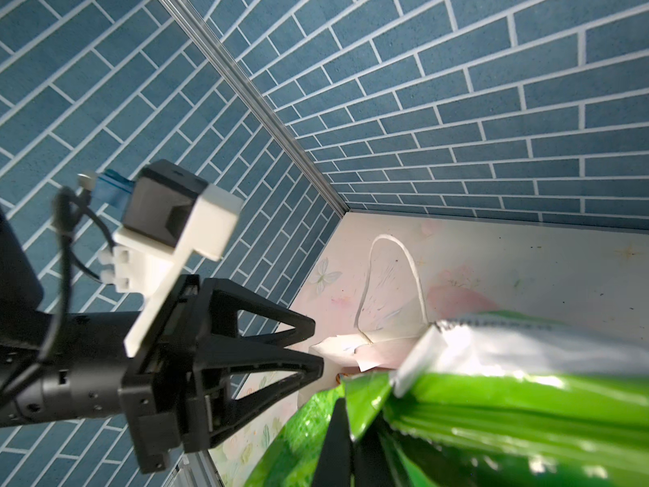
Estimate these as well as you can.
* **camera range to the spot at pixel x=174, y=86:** 60.7 centimetres
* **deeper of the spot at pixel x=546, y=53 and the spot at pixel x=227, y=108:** the spot at pixel x=227, y=108
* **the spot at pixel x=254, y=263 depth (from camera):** 77.7 centimetres
